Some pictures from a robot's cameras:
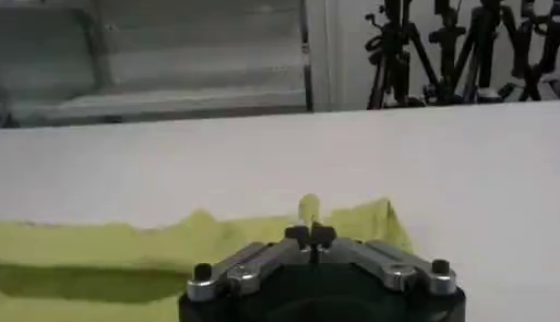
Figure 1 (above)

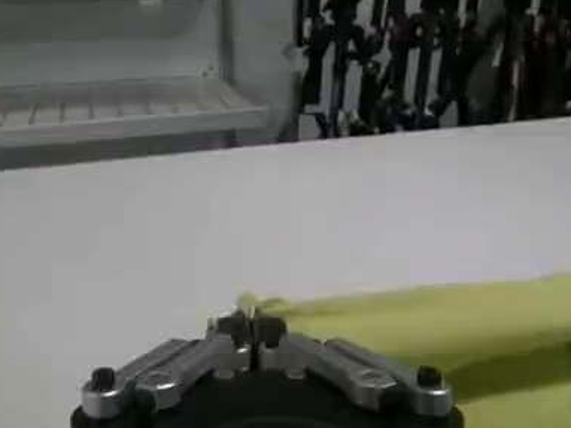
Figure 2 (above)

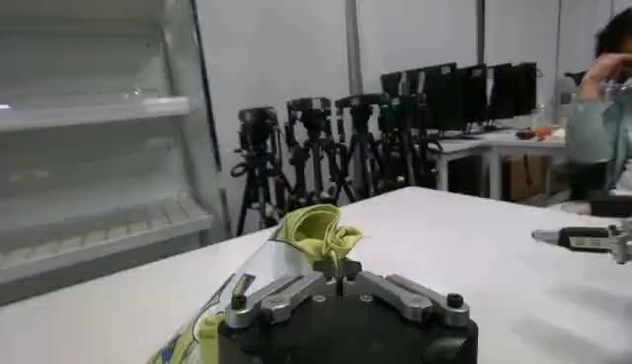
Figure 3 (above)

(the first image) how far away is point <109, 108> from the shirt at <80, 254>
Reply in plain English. Estimated: 97.9 cm.
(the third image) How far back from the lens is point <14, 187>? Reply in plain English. 106.1 cm, roughly.
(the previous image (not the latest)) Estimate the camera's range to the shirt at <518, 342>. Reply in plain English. 28.2 cm or so.
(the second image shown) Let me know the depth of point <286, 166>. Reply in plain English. It's roughly 54.4 cm from the lens.
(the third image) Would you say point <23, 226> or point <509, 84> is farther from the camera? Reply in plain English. It's point <509, 84>.
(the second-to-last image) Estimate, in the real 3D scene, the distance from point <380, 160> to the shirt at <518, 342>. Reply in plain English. Around 32.0 cm.
